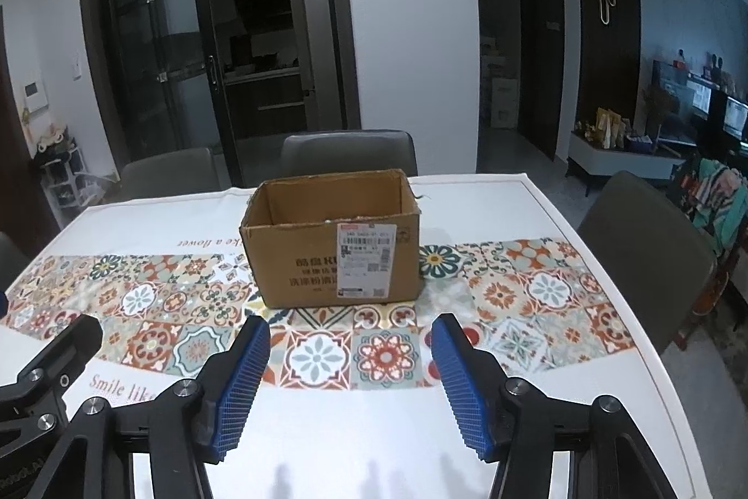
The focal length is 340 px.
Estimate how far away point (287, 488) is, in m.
0.27
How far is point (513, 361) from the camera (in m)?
0.38
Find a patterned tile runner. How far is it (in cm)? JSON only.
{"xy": [528, 303], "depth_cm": 45.2}
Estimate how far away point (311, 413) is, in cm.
35.0
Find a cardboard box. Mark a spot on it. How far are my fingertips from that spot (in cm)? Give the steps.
Where the fingertips would meet: at (352, 325), depth ≈ 12.9 cm
Cardboard box: at (315, 236), depth ≈ 42.1 cm
Ahead = object depth − fingertip depth = 42.1 − 12.9 = 29.2 cm
Right of the fingertips ≈ -4.3 cm
Down from the fingertips ≈ -3.1 cm
Total distance = √(ahead² + right² + down²) = √(29.2² + (-4.3)² + (-3.1)²) = 29.7 cm
